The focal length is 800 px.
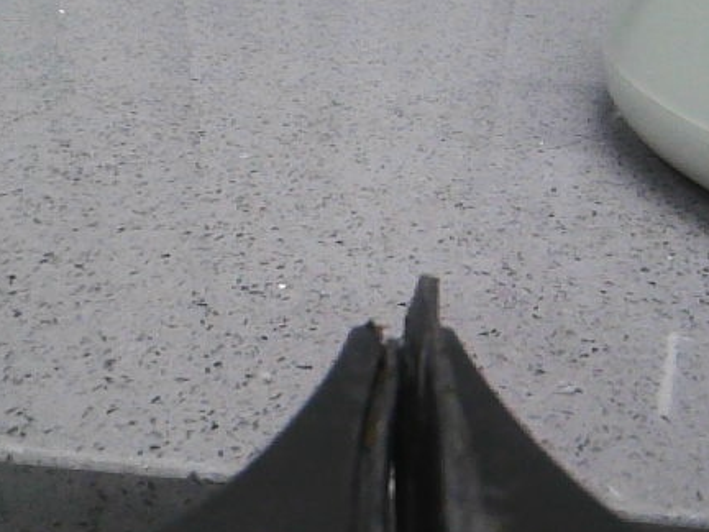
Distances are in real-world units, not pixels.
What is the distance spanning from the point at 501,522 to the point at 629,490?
0.427 feet

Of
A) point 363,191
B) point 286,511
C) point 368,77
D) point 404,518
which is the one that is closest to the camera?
point 286,511

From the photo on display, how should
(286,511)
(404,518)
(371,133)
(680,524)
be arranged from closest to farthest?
(286,511), (404,518), (680,524), (371,133)

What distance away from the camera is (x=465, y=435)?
0.284ft

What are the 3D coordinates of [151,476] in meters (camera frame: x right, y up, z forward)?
(-0.044, -0.046, 0.186)

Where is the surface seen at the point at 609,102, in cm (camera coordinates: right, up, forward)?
(12.4, 7.9, 38.0)

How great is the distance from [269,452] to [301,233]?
7.34 inches

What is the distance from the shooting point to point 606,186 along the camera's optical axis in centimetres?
30.7

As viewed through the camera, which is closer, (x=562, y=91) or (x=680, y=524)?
(x=680, y=524)

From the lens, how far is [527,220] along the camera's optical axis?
281 millimetres

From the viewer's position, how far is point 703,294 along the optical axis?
0.816 ft

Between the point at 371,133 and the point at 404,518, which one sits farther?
the point at 371,133

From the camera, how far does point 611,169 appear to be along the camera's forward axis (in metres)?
0.319

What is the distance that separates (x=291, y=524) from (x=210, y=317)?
165 millimetres

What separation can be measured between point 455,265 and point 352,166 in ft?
0.241

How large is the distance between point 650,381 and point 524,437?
0.142m

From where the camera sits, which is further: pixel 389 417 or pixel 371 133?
pixel 371 133

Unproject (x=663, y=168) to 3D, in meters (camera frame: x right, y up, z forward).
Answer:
(0.127, 0.040, 0.322)

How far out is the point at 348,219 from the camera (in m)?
0.277

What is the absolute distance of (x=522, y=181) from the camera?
307mm

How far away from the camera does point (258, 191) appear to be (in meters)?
0.290

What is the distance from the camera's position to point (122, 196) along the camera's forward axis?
0.928 ft

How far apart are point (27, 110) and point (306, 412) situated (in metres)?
0.284
